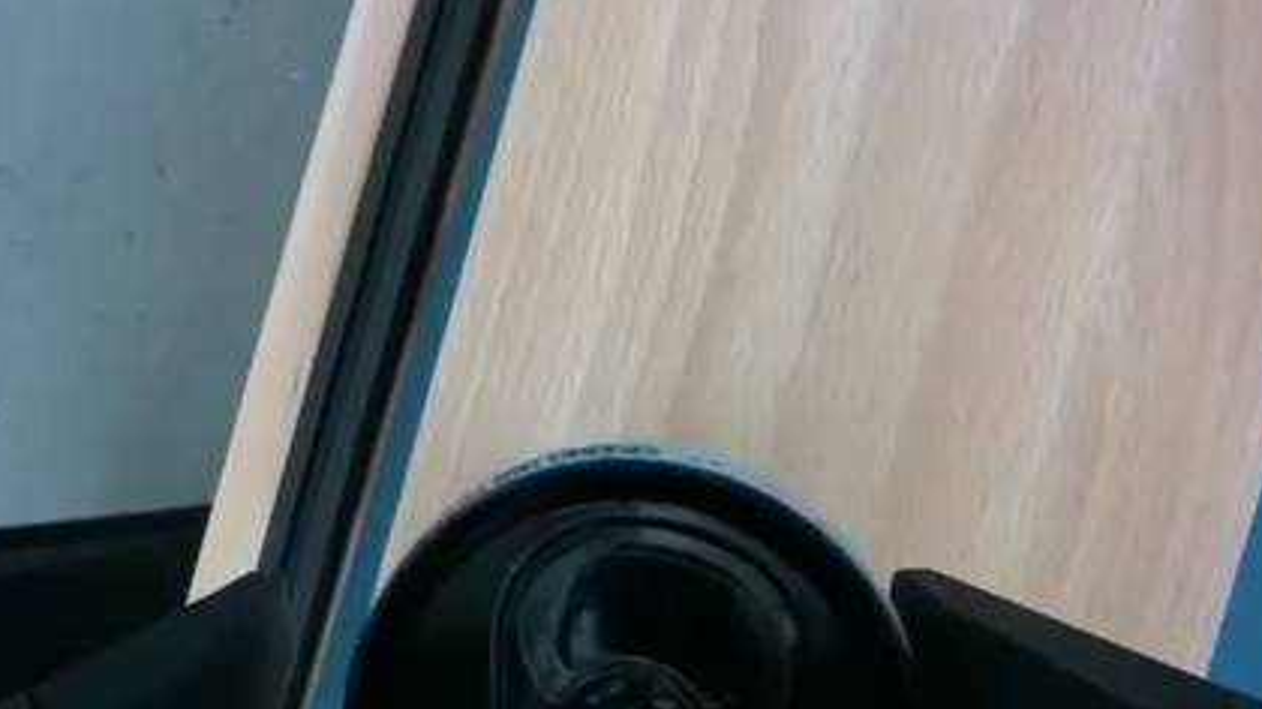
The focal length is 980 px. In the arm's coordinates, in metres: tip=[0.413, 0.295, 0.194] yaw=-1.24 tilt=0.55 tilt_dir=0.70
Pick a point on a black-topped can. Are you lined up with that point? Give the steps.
Black-topped can: at (638, 707)
Going straight down, the gripper lands at: (588, 613)
Gap right in the picture: about 0.005 m
Gap up in the picture: about -0.009 m
Picture right, in the arm's axes = (cos(yaw), sin(yaw)) = (cos(-1.24), sin(-1.24)) = (0.325, -0.946)
Picture up, in the arm's axes = (-sin(yaw), cos(yaw)) = (0.946, 0.325)
Move = gap right * picture right + gap up * picture up = 0.005 * (0.325, -0.946) + (-0.009) * (0.946, 0.325) = (-0.007, -0.008) m
Target = tip + move = (0.413, 0.295) + (-0.007, -0.008) = (0.406, 0.287) m
Length of the move = sqrt((-0.007)^2 + (-0.008)^2) = 0.011 m
Lined up (within 0.02 m)? 0.011 < 0.02, so yes
